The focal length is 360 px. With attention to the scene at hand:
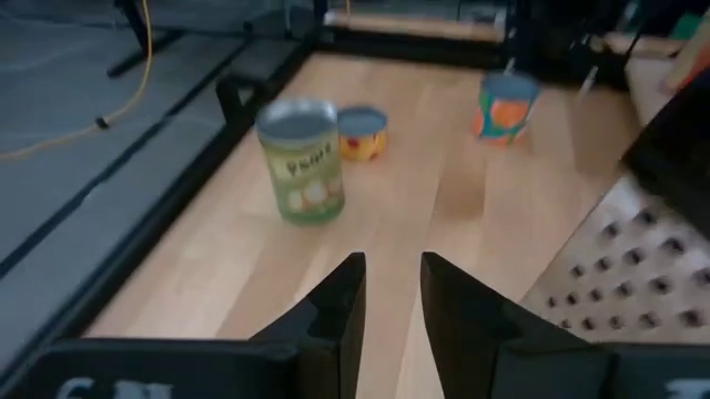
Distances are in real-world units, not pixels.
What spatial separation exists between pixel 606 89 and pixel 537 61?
0.101 m

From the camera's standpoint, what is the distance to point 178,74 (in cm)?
224.8

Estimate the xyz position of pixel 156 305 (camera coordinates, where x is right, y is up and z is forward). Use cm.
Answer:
(-16.1, -8.2, 28.6)

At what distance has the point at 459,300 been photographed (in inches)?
2.90

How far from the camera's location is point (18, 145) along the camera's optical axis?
1.769 metres

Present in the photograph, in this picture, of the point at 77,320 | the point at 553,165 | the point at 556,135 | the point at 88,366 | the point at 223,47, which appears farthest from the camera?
the point at 223,47

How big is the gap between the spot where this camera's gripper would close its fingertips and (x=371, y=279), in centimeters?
19.6

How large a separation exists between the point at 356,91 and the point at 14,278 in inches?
58.57

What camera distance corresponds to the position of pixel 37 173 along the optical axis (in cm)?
163.2

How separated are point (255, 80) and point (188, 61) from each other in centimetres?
227.9

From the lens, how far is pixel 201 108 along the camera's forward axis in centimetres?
198.5

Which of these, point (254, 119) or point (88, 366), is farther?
point (254, 119)

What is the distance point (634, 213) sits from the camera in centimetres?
13.5

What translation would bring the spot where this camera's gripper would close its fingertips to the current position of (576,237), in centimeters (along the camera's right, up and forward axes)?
(9.2, 0.3, 5.8)

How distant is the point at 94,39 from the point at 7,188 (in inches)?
64.20

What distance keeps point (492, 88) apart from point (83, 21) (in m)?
3.690

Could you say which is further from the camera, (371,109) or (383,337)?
(371,109)

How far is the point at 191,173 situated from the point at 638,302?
371 millimetres

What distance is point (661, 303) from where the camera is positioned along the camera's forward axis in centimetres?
12.9

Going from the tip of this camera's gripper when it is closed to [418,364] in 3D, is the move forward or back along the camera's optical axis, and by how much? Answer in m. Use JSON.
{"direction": "forward", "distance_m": 0.143}

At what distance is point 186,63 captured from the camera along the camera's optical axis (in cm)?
235.3

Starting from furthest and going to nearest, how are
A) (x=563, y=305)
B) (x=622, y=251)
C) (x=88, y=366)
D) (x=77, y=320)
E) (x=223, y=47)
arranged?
(x=223, y=47) > (x=77, y=320) > (x=563, y=305) > (x=622, y=251) > (x=88, y=366)

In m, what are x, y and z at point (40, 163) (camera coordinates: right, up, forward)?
(-1.504, 0.187, 1.681)

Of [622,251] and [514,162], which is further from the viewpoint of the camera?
[514,162]

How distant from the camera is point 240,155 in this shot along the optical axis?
0.412 meters

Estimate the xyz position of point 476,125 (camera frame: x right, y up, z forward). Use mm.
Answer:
(140, 91, 424)

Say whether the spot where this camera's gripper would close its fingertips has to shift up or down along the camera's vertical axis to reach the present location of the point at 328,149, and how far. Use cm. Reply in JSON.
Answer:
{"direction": "up", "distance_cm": 6.3}
